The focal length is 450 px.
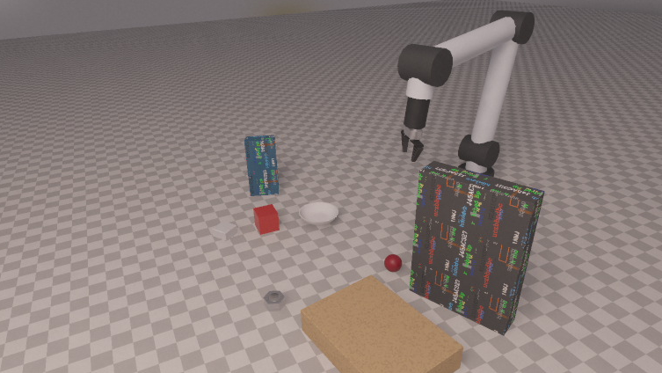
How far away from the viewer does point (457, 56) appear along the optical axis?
1039 mm

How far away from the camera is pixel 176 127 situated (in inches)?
73.65

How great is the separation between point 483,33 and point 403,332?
0.752 metres

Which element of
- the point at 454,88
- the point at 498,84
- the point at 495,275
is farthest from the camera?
the point at 454,88

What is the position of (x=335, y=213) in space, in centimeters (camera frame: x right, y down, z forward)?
(1.1, 7.2, 120.3)

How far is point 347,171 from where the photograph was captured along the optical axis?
1.471m

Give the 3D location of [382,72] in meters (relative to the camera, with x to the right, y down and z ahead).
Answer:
(0.305, -0.673, 2.651)

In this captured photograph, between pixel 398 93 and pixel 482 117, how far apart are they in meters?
0.986

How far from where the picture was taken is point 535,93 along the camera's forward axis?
2.204 m

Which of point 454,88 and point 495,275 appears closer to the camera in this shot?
point 495,275

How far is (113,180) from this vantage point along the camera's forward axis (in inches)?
56.47

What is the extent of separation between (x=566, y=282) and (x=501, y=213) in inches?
13.82

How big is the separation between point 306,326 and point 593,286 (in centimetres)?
61.4

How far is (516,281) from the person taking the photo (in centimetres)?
78.0

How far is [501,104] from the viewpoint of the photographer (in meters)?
1.296

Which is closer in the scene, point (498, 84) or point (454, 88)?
point (498, 84)

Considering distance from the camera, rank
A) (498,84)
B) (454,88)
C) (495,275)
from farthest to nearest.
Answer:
(454,88), (498,84), (495,275)

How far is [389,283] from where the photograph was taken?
970mm

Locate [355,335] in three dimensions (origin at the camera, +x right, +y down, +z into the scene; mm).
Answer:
(42, 257, 771)

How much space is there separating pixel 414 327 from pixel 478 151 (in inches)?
27.52

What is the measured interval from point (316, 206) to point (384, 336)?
20.77 inches

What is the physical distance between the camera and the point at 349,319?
80.4 cm
